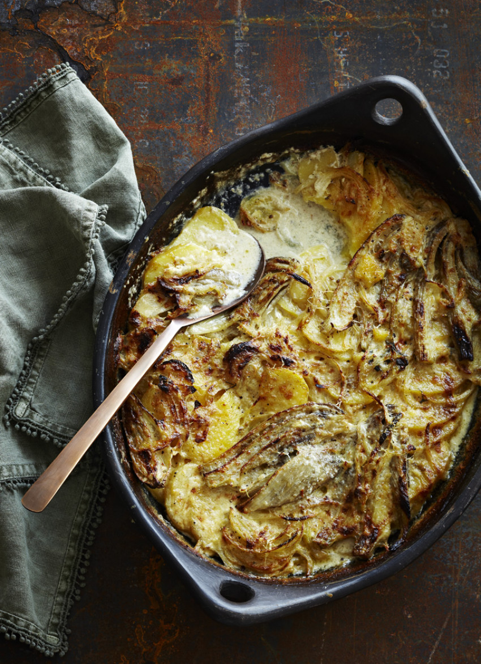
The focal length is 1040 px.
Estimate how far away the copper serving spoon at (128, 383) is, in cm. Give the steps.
Edge pixels: (264, 252), (22, 504)
Actual size across the view ≈ 20.8 cm
Apparent size = √((264 - 22)² + (504 - 252)²) = 349 px
Depth = focal length · actual size / apparent size = 1040 · 20.8 / 349 = 62.0 cm
